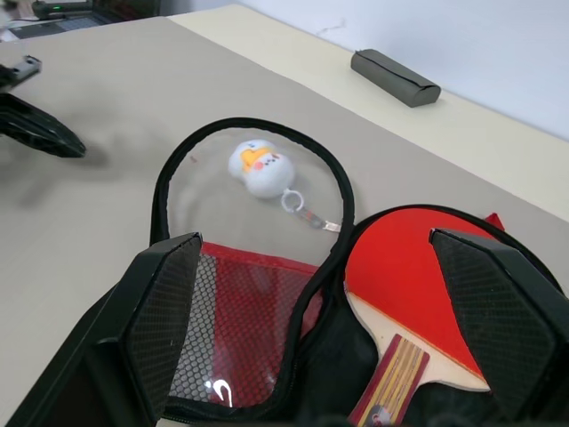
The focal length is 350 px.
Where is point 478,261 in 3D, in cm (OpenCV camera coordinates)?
(4.5, 1.1, 8.0)

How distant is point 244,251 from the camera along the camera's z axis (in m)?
0.30

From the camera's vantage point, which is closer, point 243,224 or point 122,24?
point 243,224

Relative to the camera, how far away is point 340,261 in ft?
0.98

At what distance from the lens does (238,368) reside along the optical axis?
0.23 metres

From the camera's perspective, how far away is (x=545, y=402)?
0.06 m

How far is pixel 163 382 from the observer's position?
2.85 inches

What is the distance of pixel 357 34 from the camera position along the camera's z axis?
687mm

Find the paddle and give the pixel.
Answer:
(404, 276)

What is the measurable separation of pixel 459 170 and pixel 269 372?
1.165 feet

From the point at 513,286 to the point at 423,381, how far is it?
0.667 feet

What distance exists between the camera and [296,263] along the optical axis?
29.6 cm

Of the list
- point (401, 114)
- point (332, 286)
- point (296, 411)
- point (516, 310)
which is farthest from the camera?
point (401, 114)

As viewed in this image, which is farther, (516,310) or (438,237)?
(438,237)

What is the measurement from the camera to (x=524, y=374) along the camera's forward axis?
65 mm

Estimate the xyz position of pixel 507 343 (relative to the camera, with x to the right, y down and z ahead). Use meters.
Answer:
(0.045, 0.026, 0.070)

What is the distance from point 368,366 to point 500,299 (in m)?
0.19

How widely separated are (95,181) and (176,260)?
29.5 cm
